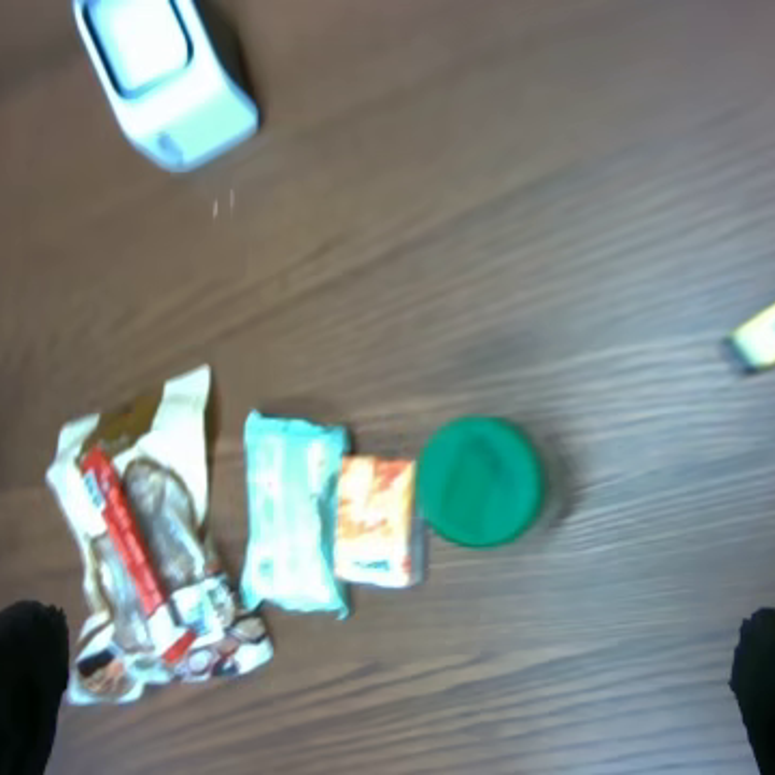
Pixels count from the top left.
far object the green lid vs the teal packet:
teal packet
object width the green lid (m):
0.064
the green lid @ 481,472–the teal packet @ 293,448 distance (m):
0.148
